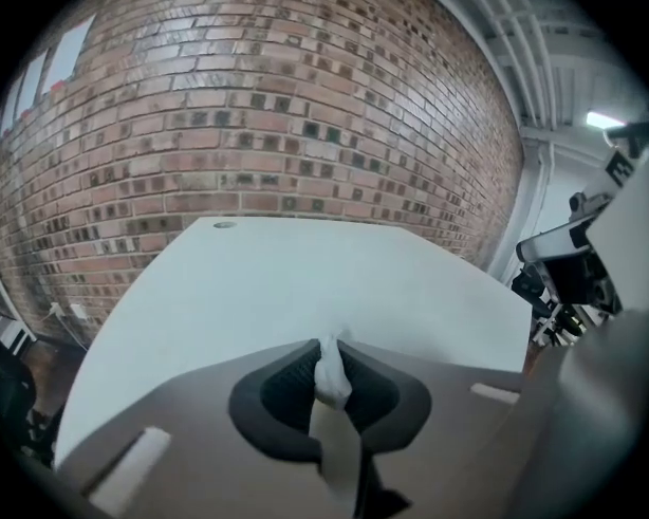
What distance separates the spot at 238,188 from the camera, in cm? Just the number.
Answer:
41.5
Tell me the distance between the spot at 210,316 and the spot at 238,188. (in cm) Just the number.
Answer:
41.2
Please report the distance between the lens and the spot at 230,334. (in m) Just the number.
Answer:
0.123
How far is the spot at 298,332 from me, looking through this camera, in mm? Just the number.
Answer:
143
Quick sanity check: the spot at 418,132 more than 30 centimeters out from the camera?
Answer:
Yes
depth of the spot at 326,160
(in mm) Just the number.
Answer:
472
